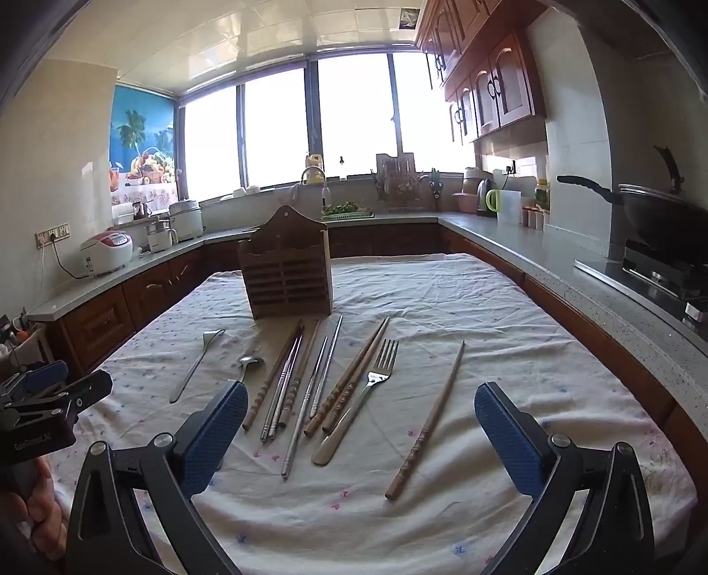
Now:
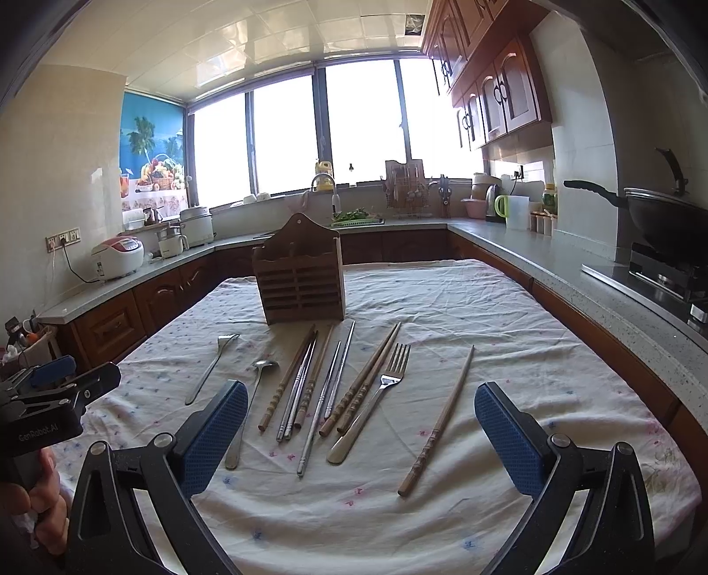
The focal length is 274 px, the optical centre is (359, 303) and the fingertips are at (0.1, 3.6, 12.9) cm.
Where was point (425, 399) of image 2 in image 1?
[413, 397]
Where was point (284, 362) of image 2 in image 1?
[269, 358]
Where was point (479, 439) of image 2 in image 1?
[470, 439]
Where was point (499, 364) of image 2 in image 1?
[491, 361]
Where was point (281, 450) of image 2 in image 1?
[265, 450]
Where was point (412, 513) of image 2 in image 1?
[401, 517]
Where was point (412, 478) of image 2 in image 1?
[400, 480]
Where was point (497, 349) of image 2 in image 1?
[489, 345]
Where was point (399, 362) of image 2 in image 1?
[387, 359]
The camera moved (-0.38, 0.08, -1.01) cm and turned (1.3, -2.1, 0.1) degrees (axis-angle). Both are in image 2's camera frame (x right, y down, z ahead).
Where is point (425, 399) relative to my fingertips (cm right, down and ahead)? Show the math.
Same point in image 1: (413, 397)
Lens distortion: small
Corrected for the turn = (413, 397) rotated by (-1.3, 2.1, -0.1) degrees = (424, 405)
Shift in y = 405 - 399 = 6 px, too small to triangulate
Estimated depth ~ 26.1 cm
Right of the camera ~ 6.7 cm
Down from the camera ~ 9.8 cm
From the fingertips = (right, down, depth) - fingertips = (6.7, 9.8, 26.1) - (0.1, 3.6, 12.9) = (6.6, 6.2, 13.2) cm
Between the fingers? no
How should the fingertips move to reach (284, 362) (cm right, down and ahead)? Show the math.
Same point in image 1: (269, 358)
Lens distortion: small
Corrected for the turn = (269, 358) rotated by (-1.3, 2.1, -0.1) degrees = (280, 364)
Shift in x = 280 - 284 = -4 px, too small to triangulate
Estimated depth ~ 35.2 cm
Right of the camera ~ -10.1 cm
Down from the camera ~ 7.8 cm
From the fingertips = (right, down, depth) - fingertips = (-10.1, 7.8, 35.2) - (0.1, 3.6, 12.9) = (-10.2, 4.2, 22.3) cm
Between the fingers? no
